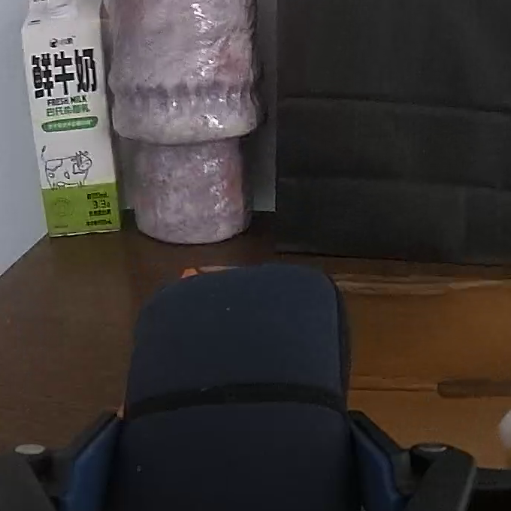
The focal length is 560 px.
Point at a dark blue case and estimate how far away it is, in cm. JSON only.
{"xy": [239, 376], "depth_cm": 14.7}
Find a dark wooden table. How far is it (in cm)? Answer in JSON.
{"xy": [28, 323], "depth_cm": 38.7}
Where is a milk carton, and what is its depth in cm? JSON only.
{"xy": [70, 113], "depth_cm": 47.4}
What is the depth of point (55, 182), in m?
0.50
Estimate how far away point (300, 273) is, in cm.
18.3
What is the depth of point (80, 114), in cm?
47.6
